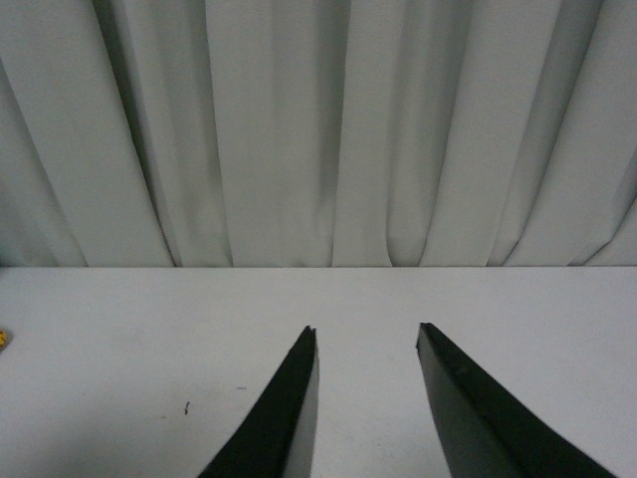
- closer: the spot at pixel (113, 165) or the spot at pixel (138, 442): The spot at pixel (138, 442)
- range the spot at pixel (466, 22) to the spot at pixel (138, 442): 513 millimetres
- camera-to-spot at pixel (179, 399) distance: 396 millimetres
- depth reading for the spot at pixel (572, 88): 428 millimetres
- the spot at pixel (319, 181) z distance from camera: 502 millimetres
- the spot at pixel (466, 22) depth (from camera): 397 millimetres
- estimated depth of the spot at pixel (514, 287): 553 millimetres
